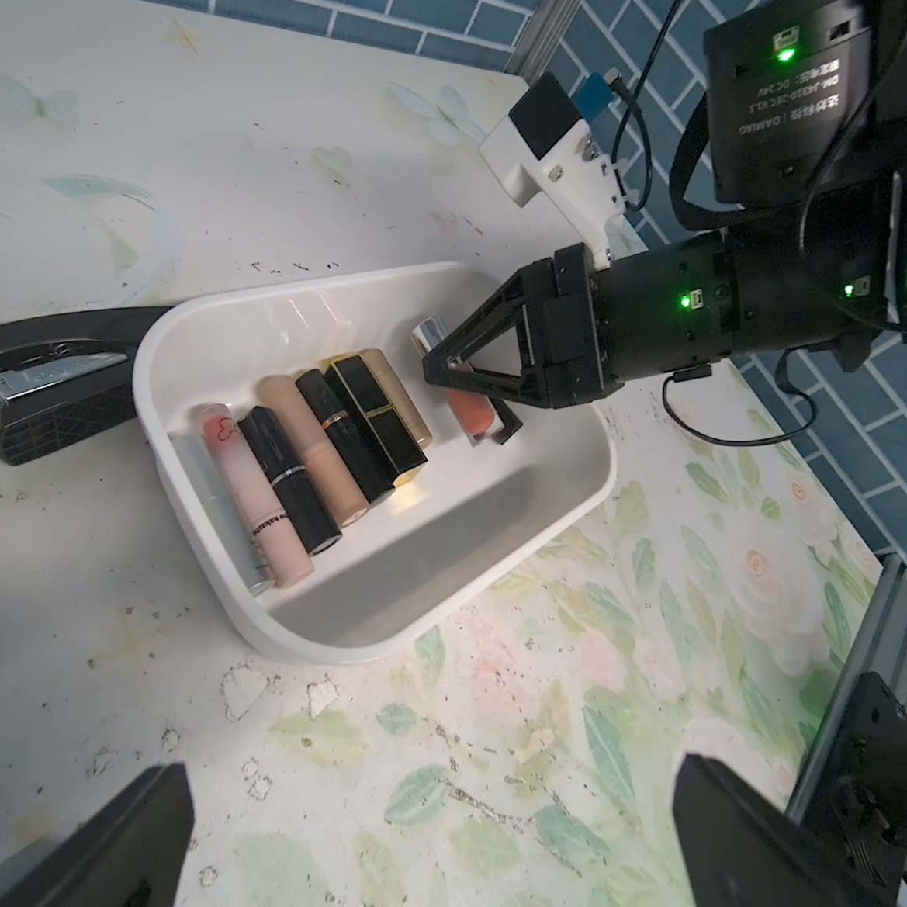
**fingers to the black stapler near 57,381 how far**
Estimated at 22.1 cm.

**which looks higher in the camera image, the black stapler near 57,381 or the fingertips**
In the camera image, the black stapler near 57,381 appears higher than the fingertips.

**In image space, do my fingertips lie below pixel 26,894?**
No.

